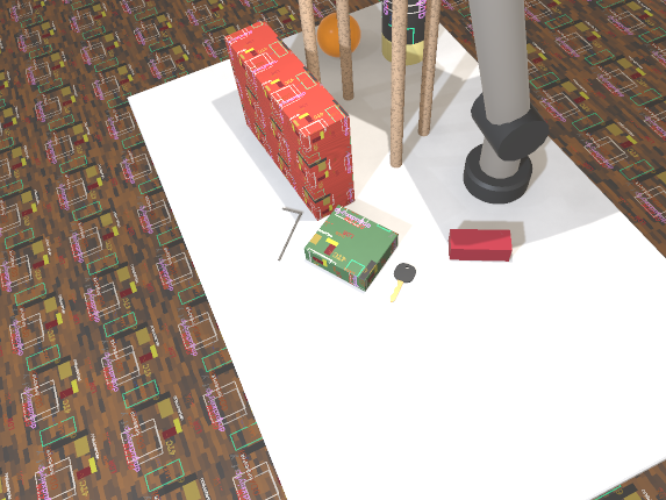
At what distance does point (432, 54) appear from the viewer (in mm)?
761

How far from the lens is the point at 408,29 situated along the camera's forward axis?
2.980 feet

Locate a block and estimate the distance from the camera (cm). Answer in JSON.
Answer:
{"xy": [479, 244], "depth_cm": 75.3}

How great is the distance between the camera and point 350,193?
2.663ft

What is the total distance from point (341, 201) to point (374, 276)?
0.380 feet

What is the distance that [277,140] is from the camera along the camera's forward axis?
0.800 m

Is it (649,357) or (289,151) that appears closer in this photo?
(649,357)

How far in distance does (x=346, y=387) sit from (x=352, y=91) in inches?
17.82

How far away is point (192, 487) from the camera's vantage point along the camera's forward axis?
1391 mm

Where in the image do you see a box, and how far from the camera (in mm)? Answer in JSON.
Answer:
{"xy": [293, 119], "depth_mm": 696}

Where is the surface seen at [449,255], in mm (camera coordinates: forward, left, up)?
(774, -143, -6)

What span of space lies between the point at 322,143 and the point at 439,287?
22.4cm

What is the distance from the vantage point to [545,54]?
6.733ft

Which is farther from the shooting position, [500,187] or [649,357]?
[500,187]

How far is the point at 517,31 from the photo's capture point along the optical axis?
593 millimetres

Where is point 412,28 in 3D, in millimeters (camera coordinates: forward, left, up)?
(907, -116, 326)

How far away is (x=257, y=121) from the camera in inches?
33.40

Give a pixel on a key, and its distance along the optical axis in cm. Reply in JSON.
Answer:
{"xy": [402, 277], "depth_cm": 76.2}

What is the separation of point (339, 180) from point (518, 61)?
0.839 ft
